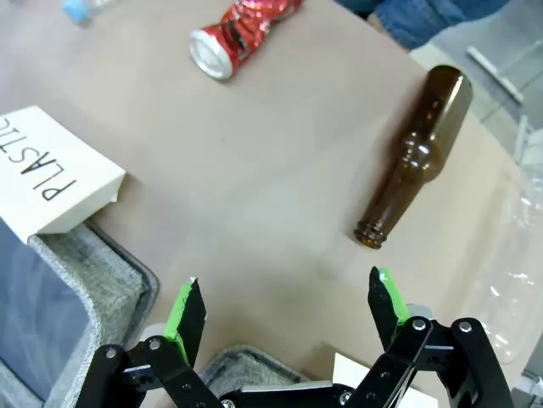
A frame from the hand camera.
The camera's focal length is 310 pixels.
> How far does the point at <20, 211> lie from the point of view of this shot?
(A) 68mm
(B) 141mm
(B) 141mm
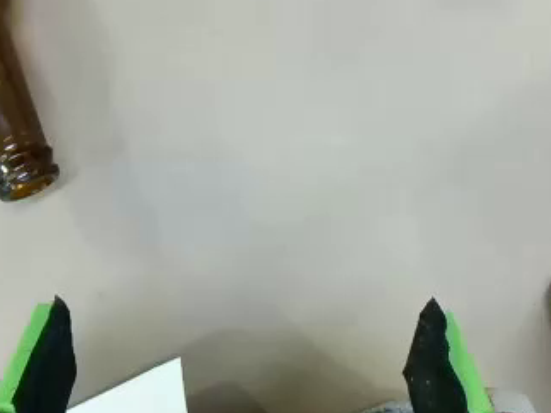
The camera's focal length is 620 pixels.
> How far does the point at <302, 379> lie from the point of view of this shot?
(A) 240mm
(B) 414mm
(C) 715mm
(A) 240mm
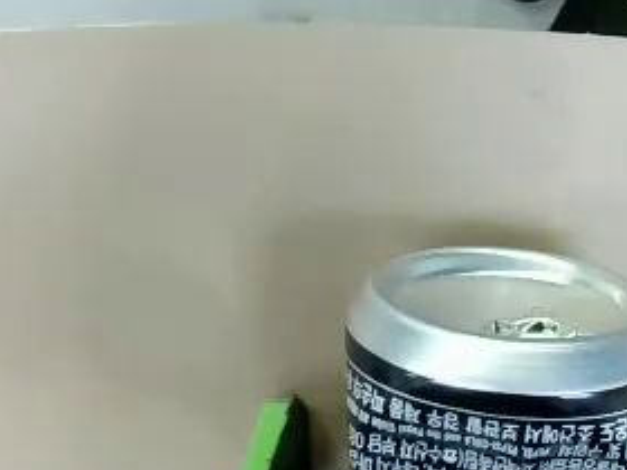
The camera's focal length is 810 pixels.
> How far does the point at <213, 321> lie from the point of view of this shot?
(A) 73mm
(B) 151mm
(B) 151mm
